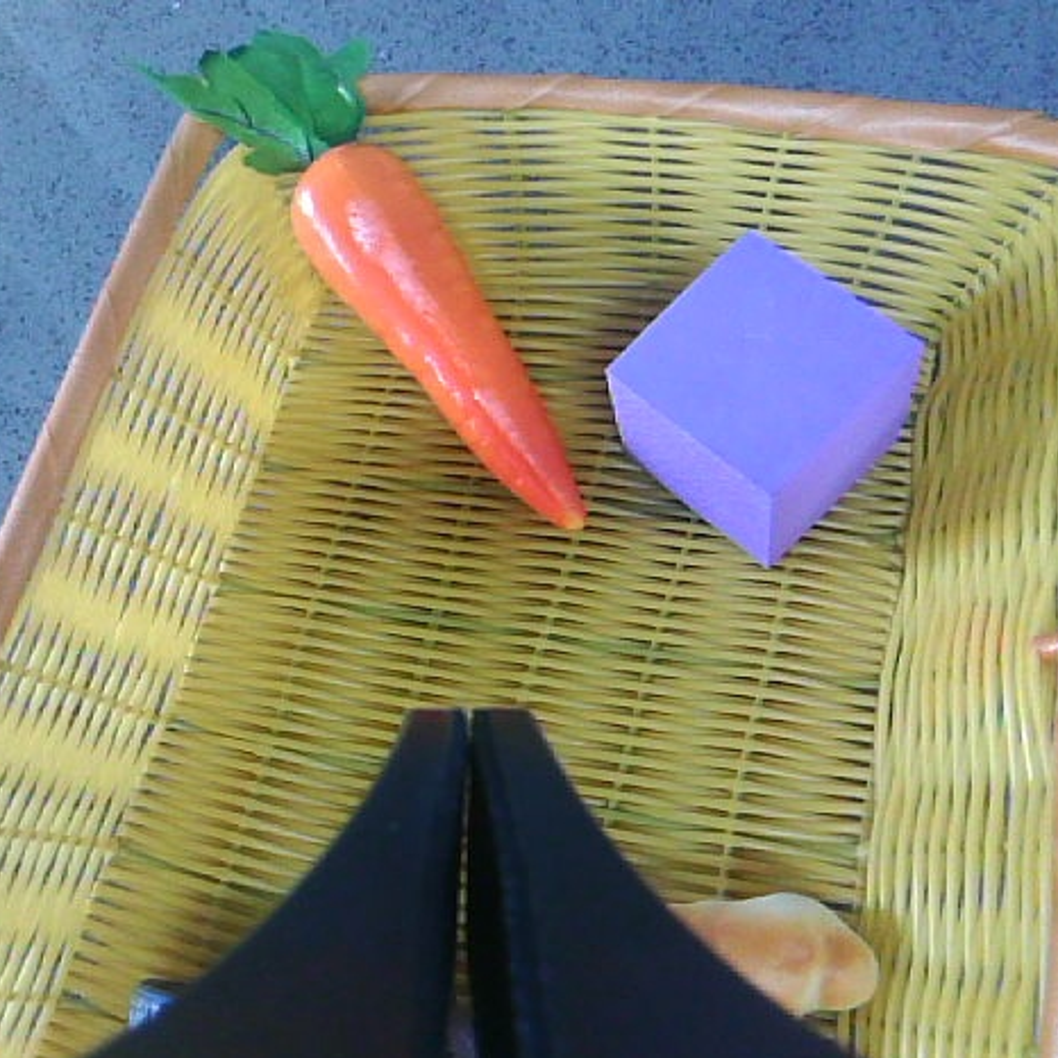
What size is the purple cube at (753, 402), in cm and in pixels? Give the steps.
True size ~ 7.6 cm
Endpoints: (669, 487), (857, 299)
Apparent size = sqrt((857 - 669)**2 + (487 - 299)**2) = 266 px
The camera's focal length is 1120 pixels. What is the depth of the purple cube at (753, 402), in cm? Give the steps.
Depth = focal length * true size / apparent size = 1120 * 7.6 / 266 = 32.0 cm
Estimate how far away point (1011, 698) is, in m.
0.280
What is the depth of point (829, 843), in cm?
31.3
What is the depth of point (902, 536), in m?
0.341
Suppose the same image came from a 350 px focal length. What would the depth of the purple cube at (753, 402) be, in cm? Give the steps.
Depth = focal length * true size / apparent size = 350 * 7.6 / 266 = 10.0 cm
